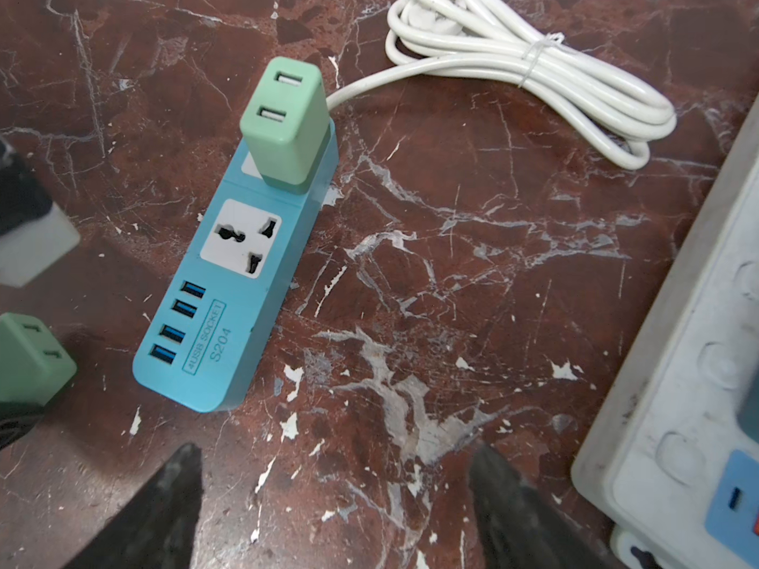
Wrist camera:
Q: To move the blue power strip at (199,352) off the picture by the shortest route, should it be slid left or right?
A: Left
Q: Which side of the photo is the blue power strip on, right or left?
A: Left
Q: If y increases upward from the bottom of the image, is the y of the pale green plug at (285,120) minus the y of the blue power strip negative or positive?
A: Positive
